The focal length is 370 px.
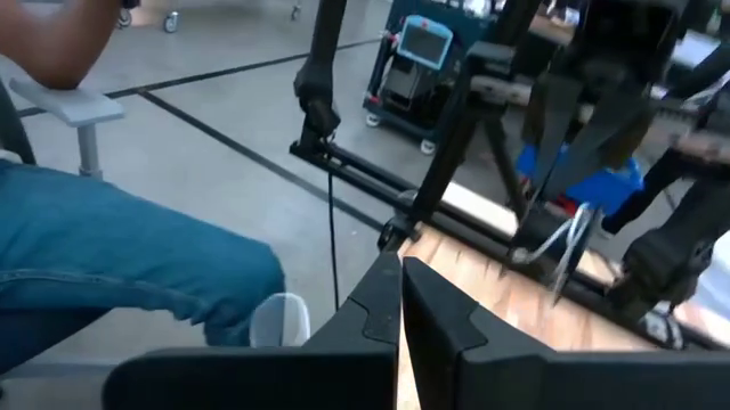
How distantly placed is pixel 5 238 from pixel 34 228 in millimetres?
37

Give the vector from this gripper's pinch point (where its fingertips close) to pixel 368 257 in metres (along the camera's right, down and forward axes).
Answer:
(-0.001, 0.205, 1.500)

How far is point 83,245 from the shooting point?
1.807 ft

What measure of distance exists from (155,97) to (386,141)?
4.644 feet

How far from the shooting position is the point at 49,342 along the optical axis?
0.613 metres

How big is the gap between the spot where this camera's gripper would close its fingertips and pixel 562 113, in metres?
0.179

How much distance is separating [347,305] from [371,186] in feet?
1.983

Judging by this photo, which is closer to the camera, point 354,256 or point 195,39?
point 354,256

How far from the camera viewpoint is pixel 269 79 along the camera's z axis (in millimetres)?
2766

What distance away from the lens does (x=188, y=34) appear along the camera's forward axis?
9.841 feet

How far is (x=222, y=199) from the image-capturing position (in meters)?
1.648

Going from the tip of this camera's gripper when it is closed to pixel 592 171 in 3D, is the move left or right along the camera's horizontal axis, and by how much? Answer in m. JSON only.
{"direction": "right", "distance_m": 0.128}

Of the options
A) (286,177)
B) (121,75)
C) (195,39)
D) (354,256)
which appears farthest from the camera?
(195,39)

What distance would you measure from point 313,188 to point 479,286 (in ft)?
4.597

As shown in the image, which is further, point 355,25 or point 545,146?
point 355,25

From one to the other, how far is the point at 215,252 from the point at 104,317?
81.3 centimetres

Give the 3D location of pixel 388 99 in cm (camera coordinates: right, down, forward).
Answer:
(14.9, -73.9, 254.5)

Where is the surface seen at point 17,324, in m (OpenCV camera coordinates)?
(-0.540, 0.182, 0.567)

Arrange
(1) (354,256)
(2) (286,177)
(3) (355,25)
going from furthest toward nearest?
(3) (355,25) → (2) (286,177) → (1) (354,256)

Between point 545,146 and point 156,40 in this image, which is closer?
point 545,146

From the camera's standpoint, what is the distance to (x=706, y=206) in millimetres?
468

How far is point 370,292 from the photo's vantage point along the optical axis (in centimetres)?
7.9

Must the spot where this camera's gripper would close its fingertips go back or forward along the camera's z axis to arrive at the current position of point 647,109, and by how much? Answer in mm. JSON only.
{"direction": "forward", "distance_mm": 100}

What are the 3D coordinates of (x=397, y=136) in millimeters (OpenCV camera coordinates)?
(212, -488, 2550)

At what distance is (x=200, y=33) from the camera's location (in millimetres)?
3090

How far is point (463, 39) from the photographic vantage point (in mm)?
2081

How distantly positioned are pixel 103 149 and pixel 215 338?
152.7cm
